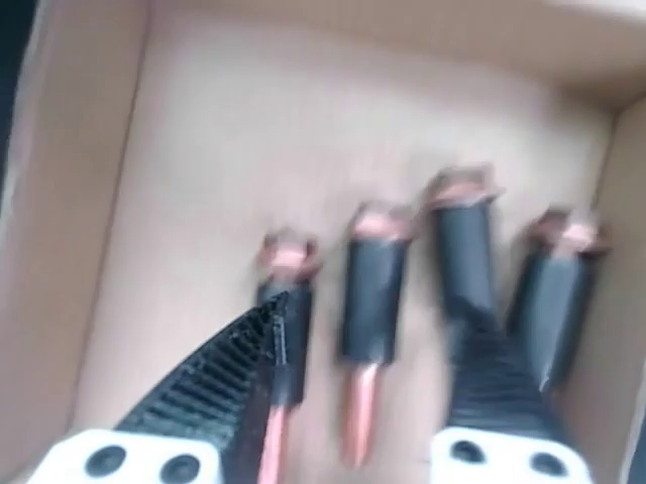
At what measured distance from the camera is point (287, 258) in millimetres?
143

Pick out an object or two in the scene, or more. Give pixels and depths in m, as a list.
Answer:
- cardboard box (202, 151): 0.148 m

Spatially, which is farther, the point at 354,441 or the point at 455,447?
the point at 354,441

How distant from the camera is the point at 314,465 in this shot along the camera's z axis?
155 mm

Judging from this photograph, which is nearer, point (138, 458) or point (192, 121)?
point (138, 458)

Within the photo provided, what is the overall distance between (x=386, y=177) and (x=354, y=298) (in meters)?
0.040

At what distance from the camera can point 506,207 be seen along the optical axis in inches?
5.82

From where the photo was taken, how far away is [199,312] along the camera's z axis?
15.4 centimetres

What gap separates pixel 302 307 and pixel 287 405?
29 millimetres

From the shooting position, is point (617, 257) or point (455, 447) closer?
point (455, 447)

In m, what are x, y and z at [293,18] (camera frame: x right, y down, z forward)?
(-0.008, -0.068, 0.144)

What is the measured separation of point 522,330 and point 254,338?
8.4 cm

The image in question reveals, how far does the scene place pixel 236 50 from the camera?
0.146 metres

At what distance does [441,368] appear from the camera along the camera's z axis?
151 mm

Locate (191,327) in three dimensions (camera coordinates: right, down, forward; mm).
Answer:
(-43, 31, 154)

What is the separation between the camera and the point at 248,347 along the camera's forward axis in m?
0.107

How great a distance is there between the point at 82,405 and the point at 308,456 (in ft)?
0.261

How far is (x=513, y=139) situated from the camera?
14.6 cm
